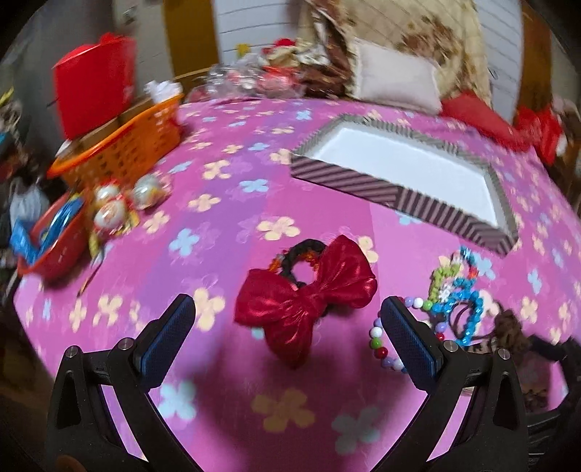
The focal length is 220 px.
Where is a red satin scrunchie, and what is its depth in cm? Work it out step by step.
Location: (271, 304)
Endpoints: (263, 328), (356, 243)
Apparent span = √((356 − 263)² + (328 − 243)²) = 126 px
Physical span ≈ 9.6 cm
Distance = focal length × physical span / apparent span = 220 × 9.6 / 126 = 16.8 cm
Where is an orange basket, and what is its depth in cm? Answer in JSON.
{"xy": [126, 154], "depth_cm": 29.7}
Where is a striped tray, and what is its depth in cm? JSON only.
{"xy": [422, 167], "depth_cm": 32.0}
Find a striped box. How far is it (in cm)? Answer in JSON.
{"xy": [400, 199], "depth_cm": 23.8}
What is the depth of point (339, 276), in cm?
15.5
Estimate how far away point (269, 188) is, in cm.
29.6
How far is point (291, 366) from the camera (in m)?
0.148
